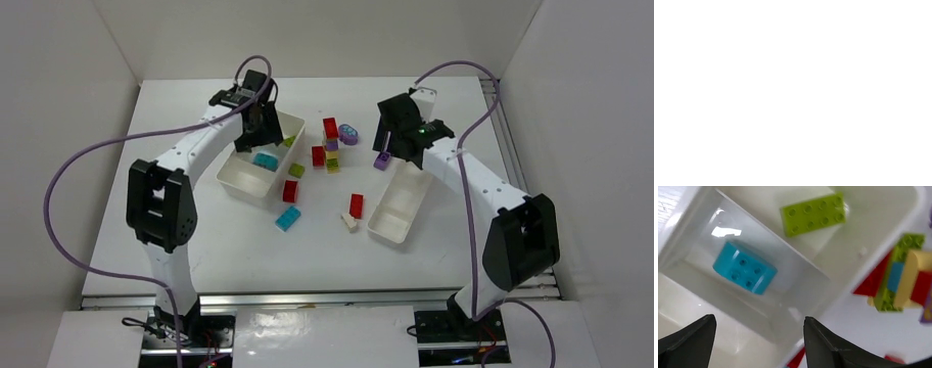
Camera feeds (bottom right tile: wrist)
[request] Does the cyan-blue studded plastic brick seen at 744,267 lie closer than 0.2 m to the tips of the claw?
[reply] yes
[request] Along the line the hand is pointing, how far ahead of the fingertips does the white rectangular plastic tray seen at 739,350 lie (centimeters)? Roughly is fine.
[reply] 5
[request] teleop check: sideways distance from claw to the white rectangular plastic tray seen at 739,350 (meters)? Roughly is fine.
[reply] 0.03 left
